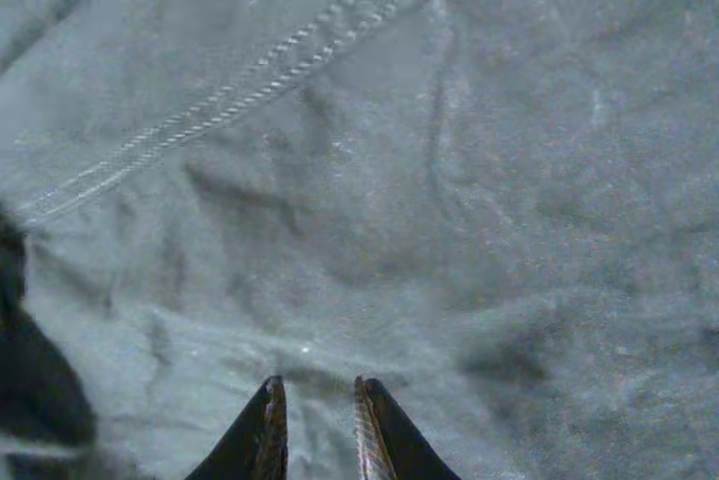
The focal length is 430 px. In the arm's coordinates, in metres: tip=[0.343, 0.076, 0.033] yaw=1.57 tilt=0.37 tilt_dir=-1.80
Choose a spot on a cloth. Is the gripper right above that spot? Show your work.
Cloth: pixel (412, 192)
Going straight down, the gripper lands at: (384, 300)
Gap right in the picture ≈ 0.007 m
Gap up in the picture ≈ 0.035 m
Picture right, in the arm's axes = (cos(yaw), sin(yaw)) = (cos(1.57), sin(1.57)) = (0.001, 1.000)
Picture up, in the arm's axes = (-sin(yaw), cos(yaw)) = (-1.000, 0.001)
Move = gap right · picture right + gap up · picture up = 0.007 · (0.001, 1.000) + 0.035 · (-1.000, 0.001) = (-0.035, 0.007) m
Target = tip + move = (0.343, 0.076) + (-0.035, 0.007) = (0.308, 0.083) m
Distance to move = √((-0.035)² + 0.007²) = 0.036 m
Lined up (within 0.02 m)? 0.036 ≥ 0.02, so no
